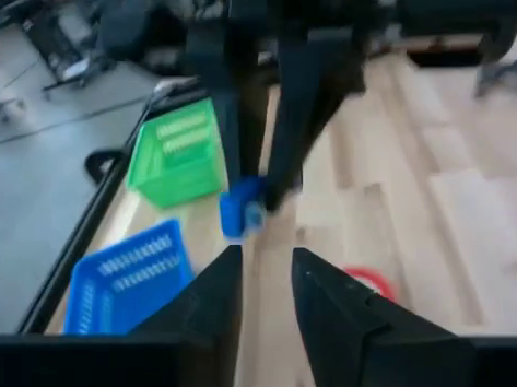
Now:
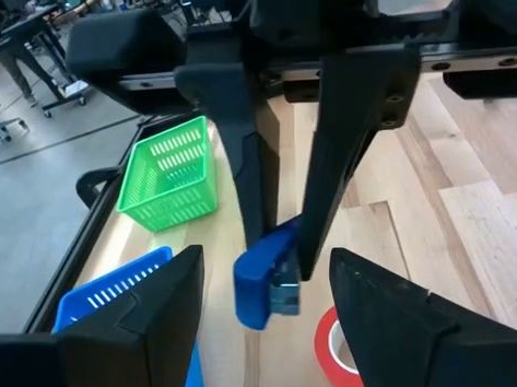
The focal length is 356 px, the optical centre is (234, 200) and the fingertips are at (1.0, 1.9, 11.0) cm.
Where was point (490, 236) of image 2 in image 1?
[472, 217]
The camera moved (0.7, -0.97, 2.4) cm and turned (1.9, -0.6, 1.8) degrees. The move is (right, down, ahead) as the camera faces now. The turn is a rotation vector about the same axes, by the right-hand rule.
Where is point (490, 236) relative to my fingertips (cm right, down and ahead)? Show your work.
Match in image 1: (472, 217)
Lens distortion: small
Corrected for the turn = (472, 217) rotated by (-1.9, 0.6, -1.8) degrees = (478, 221)
Shift in y = 221 − 236 = -15 px
Pixels from centre = 221 − 200 = 21 px
Depth = (focal length × move down − pixels from centre × move ahead) / shift = (356 × (-0.97) − 21 × 2.4) / (-15) = (-345.32 − 50.4) / (-15) = -395.72 / (-15) = 26.4 cm
Right of the camera ≈ 19.3 cm
Down from the camera ≈ 2.7 cm
Offset = (right, down, depth) − fingertips = (19.3, 2.7, 26.4) − (1.0, 1.9, 11.0) = (18.3, 0.8, 15.4) cm
Would closing now pinch that exact spot? no
